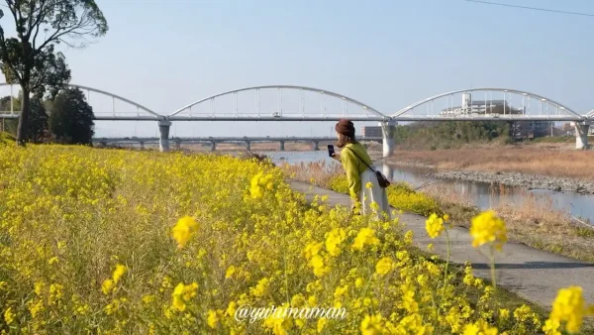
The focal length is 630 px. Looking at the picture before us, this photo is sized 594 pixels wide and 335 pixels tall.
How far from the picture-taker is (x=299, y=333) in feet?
8.16

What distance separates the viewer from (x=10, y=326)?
2.91 m

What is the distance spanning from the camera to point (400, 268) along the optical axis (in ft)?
12.6

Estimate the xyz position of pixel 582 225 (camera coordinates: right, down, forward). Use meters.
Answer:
(5.64, 1.14, 12.53)

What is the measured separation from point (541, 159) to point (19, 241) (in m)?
48.0

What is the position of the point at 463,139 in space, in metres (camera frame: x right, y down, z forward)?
(20.69, -3.50, 78.75)

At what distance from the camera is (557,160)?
146 ft

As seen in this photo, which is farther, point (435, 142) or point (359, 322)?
point (435, 142)

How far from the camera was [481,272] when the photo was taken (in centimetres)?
532

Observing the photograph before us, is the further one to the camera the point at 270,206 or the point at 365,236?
the point at 270,206

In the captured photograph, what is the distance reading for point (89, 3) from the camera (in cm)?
2814

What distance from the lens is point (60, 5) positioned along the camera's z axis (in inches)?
1071

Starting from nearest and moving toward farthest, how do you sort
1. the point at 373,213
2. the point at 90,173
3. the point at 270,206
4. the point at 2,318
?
the point at 2,318
the point at 373,213
the point at 270,206
the point at 90,173

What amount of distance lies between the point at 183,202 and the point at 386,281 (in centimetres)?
384

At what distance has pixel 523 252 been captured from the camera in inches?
251

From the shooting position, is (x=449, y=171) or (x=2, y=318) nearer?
(x=2, y=318)

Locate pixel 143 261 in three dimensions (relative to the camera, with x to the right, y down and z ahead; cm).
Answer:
(-91, 56, 377)

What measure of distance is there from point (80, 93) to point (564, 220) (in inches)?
1604

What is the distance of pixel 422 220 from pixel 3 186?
17.5 ft

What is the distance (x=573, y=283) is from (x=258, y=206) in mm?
2834

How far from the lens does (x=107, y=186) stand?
316 inches

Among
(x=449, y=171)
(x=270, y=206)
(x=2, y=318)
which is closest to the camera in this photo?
(x=2, y=318)

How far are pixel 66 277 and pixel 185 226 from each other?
1607mm
